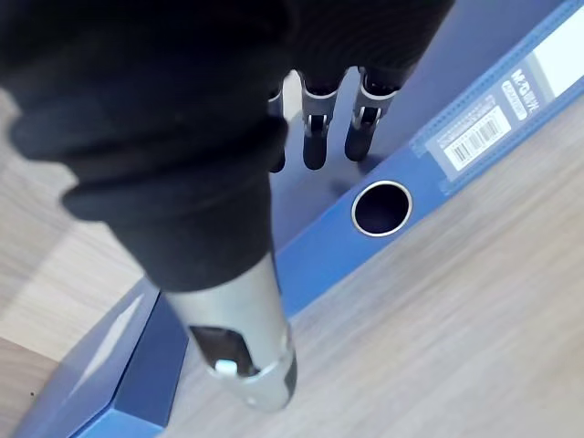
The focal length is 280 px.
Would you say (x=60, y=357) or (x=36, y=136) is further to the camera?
(x=60, y=357)

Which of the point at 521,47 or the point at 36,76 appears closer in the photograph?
the point at 36,76

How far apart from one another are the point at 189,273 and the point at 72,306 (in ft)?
1.52

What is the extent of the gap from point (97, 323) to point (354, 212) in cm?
43.5

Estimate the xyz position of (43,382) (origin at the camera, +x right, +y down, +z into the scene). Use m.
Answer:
(-0.363, 0.232, 0.413)

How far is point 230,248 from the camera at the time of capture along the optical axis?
56 mm

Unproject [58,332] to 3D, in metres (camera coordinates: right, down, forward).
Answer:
(-0.343, 0.158, 0.420)

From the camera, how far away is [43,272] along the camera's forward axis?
374mm

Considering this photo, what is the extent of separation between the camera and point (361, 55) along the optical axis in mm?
71

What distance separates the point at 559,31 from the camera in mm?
107

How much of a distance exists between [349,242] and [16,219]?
1.361 ft

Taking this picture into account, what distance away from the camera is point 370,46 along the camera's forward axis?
68 mm

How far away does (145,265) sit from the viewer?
0.186ft

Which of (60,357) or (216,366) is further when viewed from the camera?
(60,357)

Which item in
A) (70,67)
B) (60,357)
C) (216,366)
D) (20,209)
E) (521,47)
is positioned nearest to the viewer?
(70,67)

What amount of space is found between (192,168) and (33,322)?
0.53 m

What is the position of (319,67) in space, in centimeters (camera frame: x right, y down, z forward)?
(1.0, -4.3, 7.3)

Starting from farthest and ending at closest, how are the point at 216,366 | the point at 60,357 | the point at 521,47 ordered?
the point at 60,357 > the point at 521,47 > the point at 216,366

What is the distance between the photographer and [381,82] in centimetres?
10.8

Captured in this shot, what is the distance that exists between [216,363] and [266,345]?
0.48 inches

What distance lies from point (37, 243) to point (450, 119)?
46.1 centimetres

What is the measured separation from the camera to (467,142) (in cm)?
12.6

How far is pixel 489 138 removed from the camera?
12.6 cm
